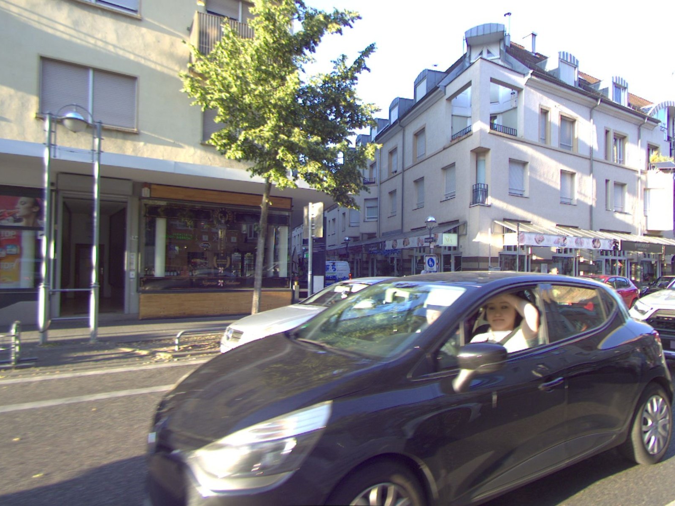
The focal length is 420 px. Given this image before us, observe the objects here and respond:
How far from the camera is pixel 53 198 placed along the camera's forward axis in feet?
34.1

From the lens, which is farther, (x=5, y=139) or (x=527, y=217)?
(x=527, y=217)

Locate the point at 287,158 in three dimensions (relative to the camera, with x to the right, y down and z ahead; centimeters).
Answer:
(-93, -170, 782)

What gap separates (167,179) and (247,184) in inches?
86.1

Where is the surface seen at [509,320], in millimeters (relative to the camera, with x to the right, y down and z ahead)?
(1314, 495, 3159)

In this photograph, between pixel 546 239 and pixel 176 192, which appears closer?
pixel 176 192

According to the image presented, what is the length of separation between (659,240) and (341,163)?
24.0 metres

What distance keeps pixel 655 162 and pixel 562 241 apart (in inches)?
464

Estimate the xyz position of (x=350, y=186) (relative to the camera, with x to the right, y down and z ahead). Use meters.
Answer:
(0.30, -1.41, 9.16)

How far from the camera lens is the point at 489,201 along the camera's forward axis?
18.7 metres

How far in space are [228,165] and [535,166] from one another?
15870 millimetres

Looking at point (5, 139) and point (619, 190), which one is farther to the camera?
point (619, 190)

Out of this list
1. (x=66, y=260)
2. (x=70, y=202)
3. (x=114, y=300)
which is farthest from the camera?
(x=66, y=260)

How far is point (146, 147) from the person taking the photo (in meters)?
11.5

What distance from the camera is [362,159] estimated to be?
899cm

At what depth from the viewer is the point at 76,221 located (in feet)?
50.5

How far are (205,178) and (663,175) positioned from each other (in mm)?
27619

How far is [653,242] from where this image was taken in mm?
23626

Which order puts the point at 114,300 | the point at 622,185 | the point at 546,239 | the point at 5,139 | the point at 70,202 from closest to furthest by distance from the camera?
the point at 5,139, the point at 70,202, the point at 114,300, the point at 546,239, the point at 622,185

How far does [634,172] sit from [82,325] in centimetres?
2931

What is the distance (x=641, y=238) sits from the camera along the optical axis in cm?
2558

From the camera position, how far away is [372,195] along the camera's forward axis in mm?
31081

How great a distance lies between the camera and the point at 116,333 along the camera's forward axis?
9047 mm
